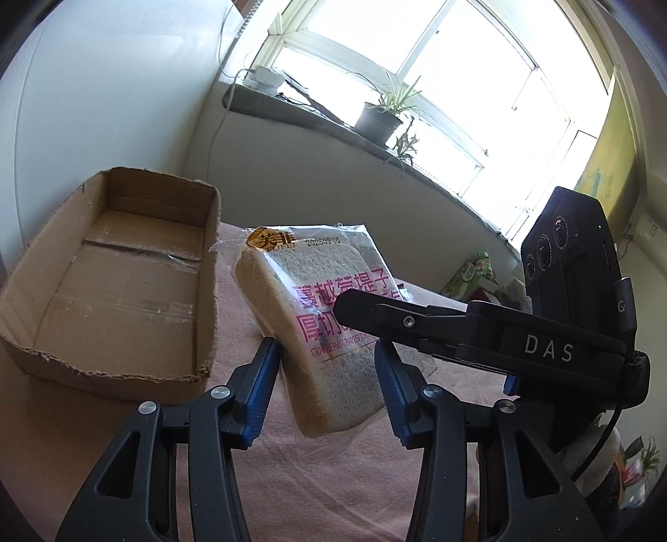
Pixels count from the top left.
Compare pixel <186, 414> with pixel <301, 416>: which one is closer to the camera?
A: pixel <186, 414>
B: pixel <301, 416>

A

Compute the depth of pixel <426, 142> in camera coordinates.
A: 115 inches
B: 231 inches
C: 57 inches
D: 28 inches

C

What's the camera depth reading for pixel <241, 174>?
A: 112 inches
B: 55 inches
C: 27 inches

C

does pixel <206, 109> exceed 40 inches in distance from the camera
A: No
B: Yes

A

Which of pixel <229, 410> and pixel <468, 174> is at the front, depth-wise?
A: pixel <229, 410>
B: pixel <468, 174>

A

